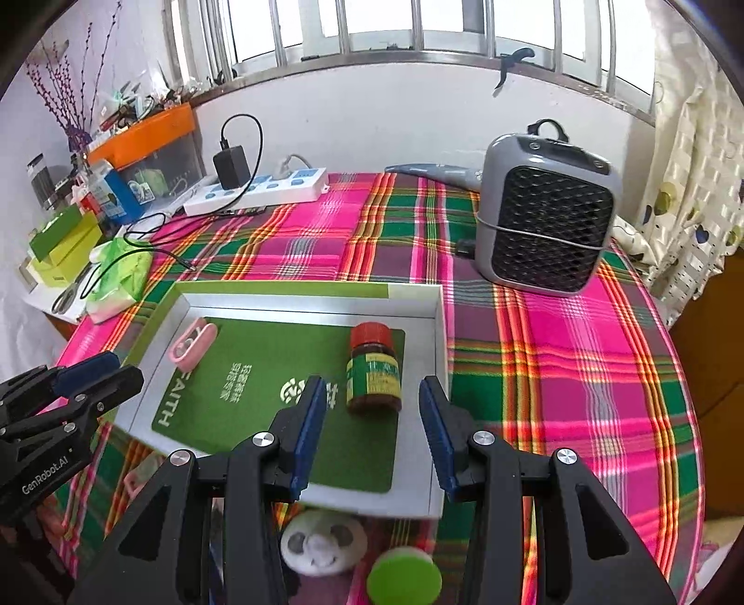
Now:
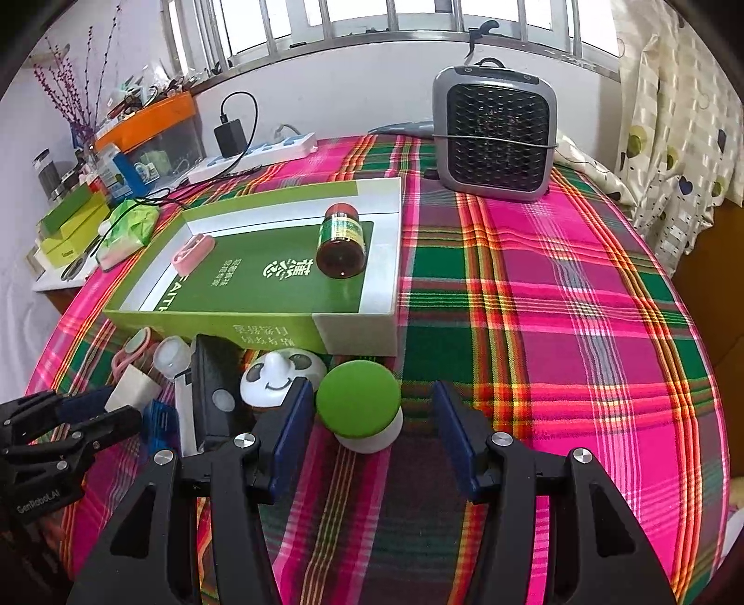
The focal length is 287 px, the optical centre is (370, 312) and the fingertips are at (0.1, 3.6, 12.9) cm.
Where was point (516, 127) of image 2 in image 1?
[575, 226]
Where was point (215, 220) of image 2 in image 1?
[216, 298]
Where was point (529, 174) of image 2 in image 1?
[577, 276]
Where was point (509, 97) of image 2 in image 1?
[577, 190]
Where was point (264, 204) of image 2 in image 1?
[274, 292]
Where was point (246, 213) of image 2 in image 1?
[253, 298]
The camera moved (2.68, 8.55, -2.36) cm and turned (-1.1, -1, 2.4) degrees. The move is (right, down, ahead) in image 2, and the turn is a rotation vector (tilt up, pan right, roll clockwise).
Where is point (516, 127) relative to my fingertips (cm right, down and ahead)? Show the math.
Same point in image 1: (575, 226)
Lens distortion: too large to triangulate
Depth: about 18.5 cm
Right of the camera: about 12.6 cm
Down from the camera: about -15.9 cm
From the fingertips = (right, down, depth) - fingertips = (12.6, -15.9, 18.5) - (0.1, 3.6, 12.9) = (12.5, -19.5, 5.6) cm
If I closed now, would that point be between the fingertips? no
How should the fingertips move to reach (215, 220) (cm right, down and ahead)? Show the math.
Same point in image 1: (216, 298)
Lens distortion: too large to triangulate
Depth: about 26.0 cm
Right of the camera: about -16.3 cm
Down from the camera: about -9.7 cm
From the fingertips = (right, down, depth) - fingertips = (-16.3, -9.7, 26.0) - (0.1, 3.6, 12.9) = (-16.4, -13.3, 13.1) cm
If I closed now, would that point be between the fingertips? no
